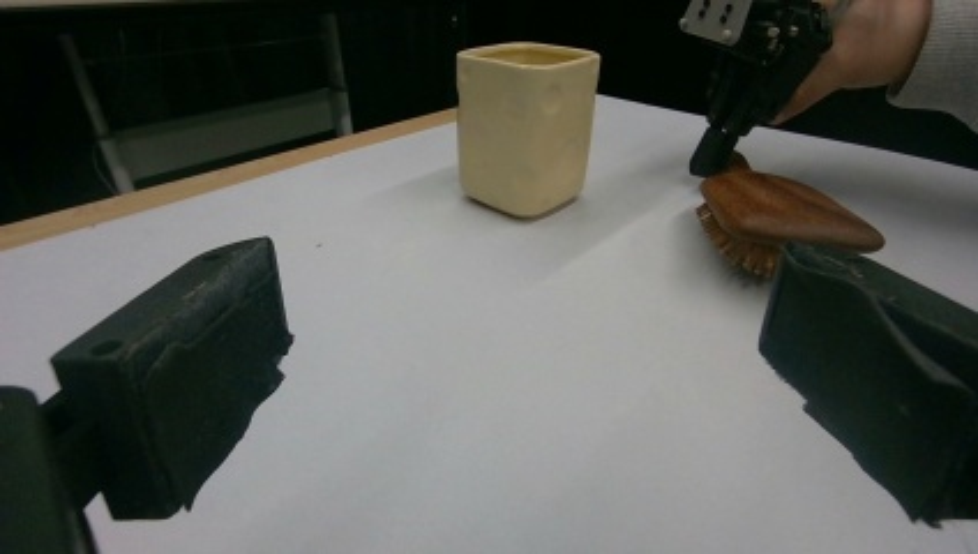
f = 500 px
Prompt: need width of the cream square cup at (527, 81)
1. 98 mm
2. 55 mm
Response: 1

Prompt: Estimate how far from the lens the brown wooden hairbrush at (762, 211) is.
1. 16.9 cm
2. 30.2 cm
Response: 2

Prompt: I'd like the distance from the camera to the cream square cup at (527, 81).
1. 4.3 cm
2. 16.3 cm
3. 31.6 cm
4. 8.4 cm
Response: 3

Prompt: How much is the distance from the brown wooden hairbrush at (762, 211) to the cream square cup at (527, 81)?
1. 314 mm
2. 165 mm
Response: 2

